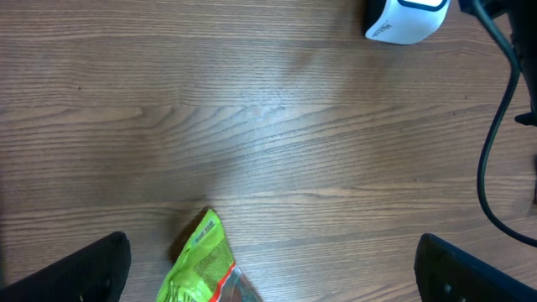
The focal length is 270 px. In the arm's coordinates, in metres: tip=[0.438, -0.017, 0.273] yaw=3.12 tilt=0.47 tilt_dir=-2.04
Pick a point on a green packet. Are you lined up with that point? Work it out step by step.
Green packet: at (205, 279)
Where the gripper would land: (224, 168)
Offset right in the image: about -0.023 m
Offset up in the image: about -0.120 m
Image right, in the arm's axes = (cos(yaw), sin(yaw)) = (cos(3.12), sin(3.12)) = (-1.000, 0.022)
Image up, in the arm's axes = (-sin(yaw), cos(yaw)) = (-0.022, -1.000)
Move = offset right * image right + offset up * image up = -0.023 * (-1.000, 0.022) + (-0.120) * (-0.022, -1.000) = (0.026, 0.119) m
Goal = tip + move = (0.438, -0.017) + (0.026, 0.119) = (0.464, 0.102) m
Length of the move = sqrt(0.026^2 + 0.119^2) = 0.122 m
Lined up (within 0.02 m)? 0.122 >= 0.02, so no
